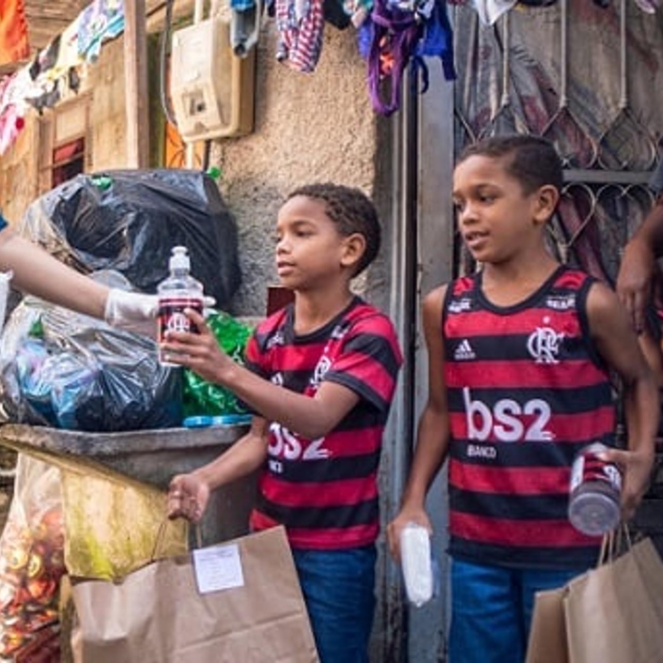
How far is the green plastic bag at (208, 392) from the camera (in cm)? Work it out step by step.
Edges: (220, 311), (214, 416)
Real span ≈ 32.3 cm
Span in the image = √((220 - 214)² + (416 - 311)²) = 105 px
Focal length ≈ 1020 px
Distance = focal length · real span / span in the image = 1020 · 32.3 / 105 = 313.8 cm
